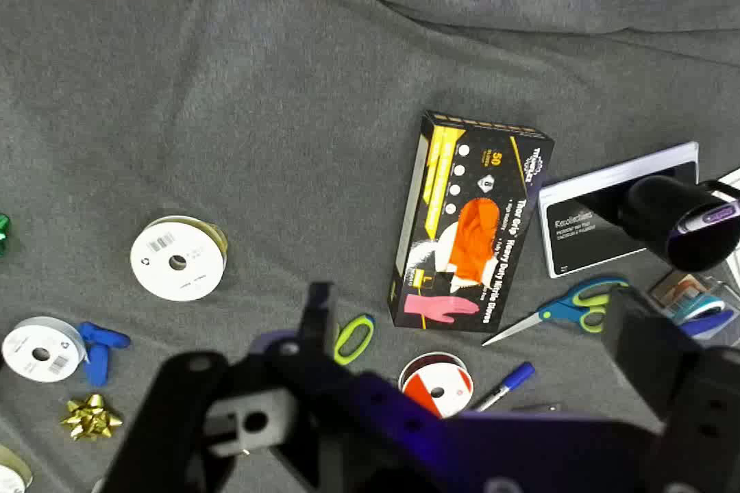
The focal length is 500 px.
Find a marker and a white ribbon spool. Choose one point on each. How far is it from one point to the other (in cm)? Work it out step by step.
Marker: at (523, 372), depth: about 72.0 cm
White ribbon spool: at (42, 348), depth: about 60.4 cm
Difference in the image plane: about 61.3 cm
Depth difference = 72.0 - 60.4 = 11.6 cm
Straight-line distance = sqrt(difference in the image plane^2 + depth difference^2) = sqrt(61.3^2 + 11.6^2) = 62.4 cm
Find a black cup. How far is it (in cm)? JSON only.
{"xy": [663, 200], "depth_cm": 54.9}
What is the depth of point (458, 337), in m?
0.69
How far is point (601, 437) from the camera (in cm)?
9.1
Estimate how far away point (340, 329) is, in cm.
66.1
